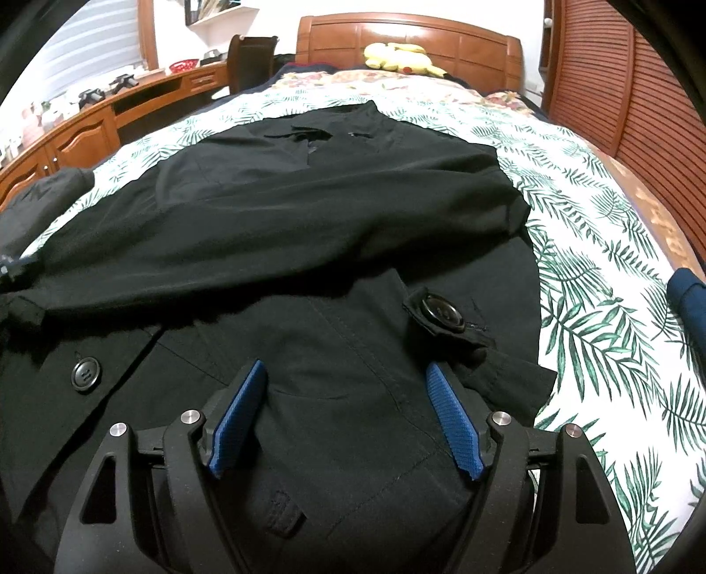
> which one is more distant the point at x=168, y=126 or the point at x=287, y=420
the point at x=168, y=126
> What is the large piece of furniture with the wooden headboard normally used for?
Sleeping
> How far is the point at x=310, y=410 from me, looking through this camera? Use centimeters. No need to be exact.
~10 centimeters
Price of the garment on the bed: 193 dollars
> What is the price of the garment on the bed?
193 dollars
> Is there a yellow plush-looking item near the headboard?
Yes, a yellow plush-looking item is near the headboard.
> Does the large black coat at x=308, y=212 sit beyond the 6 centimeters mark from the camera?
yep
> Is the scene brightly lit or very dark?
The scene is brightly lit.
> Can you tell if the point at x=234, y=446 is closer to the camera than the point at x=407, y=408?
yep
